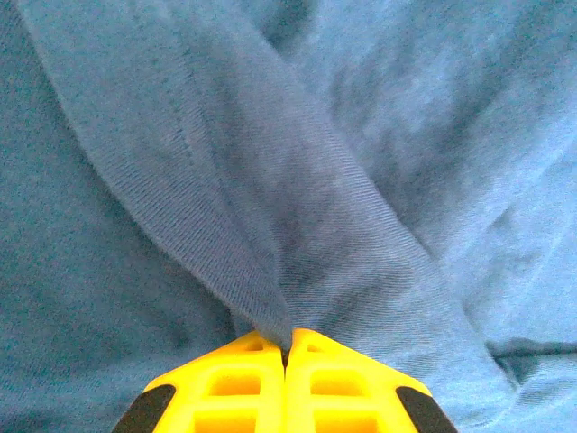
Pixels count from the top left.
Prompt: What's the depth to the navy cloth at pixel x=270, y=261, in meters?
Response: 0.104 m.

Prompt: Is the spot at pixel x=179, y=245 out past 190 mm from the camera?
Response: No.

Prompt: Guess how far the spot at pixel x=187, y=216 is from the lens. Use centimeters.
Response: 8.9 cm.

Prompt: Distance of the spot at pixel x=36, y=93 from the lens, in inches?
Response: 3.3 in.

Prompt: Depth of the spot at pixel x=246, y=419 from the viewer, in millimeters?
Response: 59 mm.

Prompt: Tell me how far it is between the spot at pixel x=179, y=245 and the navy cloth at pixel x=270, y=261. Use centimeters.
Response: 2.8 cm.

